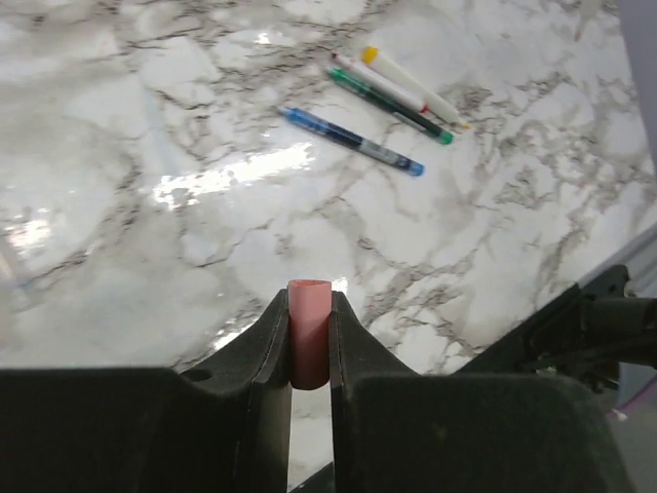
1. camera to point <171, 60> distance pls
0.224 m
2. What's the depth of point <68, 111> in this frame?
0.197 m
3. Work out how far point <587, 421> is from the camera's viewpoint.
0.032 m
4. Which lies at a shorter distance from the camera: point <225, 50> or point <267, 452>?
point <267, 452>
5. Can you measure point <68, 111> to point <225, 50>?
0.095 m
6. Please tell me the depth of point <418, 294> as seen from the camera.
0.304 m
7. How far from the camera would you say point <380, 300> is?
0.286 m
